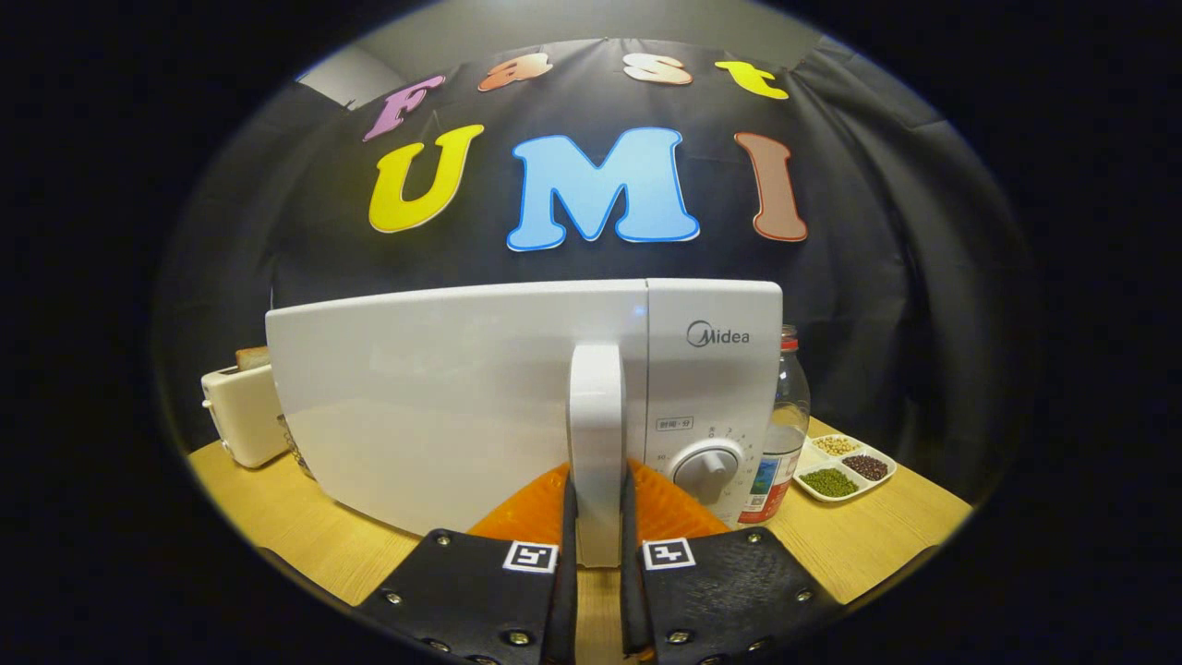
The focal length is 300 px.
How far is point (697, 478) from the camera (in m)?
0.141
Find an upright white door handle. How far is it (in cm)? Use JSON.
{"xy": [597, 434], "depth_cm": 11.4}
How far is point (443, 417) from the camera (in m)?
0.144
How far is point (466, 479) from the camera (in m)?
0.149
